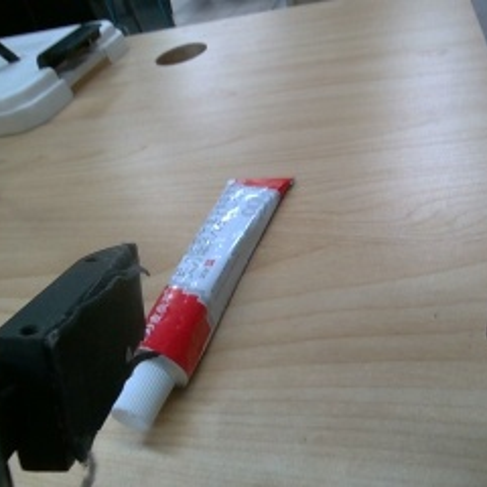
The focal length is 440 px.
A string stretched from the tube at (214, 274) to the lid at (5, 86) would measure 12.1 inches.
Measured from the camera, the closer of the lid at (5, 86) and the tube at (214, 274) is the tube.
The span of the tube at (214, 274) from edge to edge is 0.9 inches.
